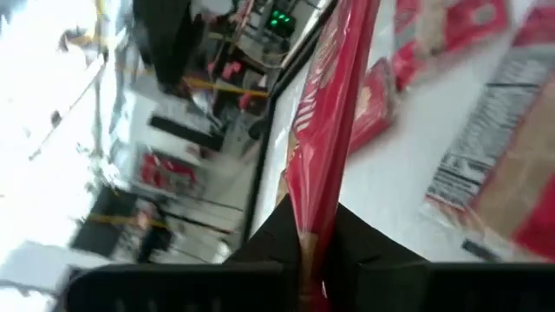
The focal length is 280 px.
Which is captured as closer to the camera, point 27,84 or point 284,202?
point 284,202

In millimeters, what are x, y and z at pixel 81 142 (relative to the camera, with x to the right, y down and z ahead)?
(-2841, -234, 3982)

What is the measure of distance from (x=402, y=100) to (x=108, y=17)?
15.781 feet

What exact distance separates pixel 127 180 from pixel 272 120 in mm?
4181

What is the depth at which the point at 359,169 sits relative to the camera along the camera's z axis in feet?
0.959

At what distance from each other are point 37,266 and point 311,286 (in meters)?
3.692

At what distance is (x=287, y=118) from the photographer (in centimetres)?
57.7

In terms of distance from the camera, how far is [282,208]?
0.288 ft

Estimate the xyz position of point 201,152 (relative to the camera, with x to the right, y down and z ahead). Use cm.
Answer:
(-131.5, -10.0, 473.8)

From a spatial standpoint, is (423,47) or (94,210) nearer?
(423,47)

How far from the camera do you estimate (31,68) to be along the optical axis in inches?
134.89

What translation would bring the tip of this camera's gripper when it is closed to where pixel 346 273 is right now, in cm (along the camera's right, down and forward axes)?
(0.5, 0.7, -4.6)

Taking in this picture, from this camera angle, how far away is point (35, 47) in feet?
11.150

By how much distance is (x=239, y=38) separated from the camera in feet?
16.531

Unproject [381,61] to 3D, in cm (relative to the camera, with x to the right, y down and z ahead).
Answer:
(11.7, -11.2, 32.0)

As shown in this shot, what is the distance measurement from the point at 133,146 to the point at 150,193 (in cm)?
81.9

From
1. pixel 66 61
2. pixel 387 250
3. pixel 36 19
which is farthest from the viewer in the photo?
pixel 66 61

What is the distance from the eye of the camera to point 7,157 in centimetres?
345.3

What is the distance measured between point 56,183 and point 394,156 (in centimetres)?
464.6

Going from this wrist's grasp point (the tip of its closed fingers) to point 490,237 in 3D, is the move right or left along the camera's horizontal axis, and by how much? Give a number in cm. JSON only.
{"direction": "right", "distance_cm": 10.1}

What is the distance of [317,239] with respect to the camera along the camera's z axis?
7.4 centimetres

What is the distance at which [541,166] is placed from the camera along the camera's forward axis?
5.42 inches

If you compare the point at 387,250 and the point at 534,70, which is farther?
the point at 534,70

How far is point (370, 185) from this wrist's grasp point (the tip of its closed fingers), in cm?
17.6

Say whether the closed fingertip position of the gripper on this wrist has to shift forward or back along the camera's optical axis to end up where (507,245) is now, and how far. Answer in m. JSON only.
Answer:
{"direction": "forward", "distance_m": 0.029}

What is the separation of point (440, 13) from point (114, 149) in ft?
15.687

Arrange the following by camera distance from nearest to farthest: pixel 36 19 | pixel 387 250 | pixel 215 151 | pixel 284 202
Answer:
pixel 387 250 → pixel 284 202 → pixel 36 19 → pixel 215 151
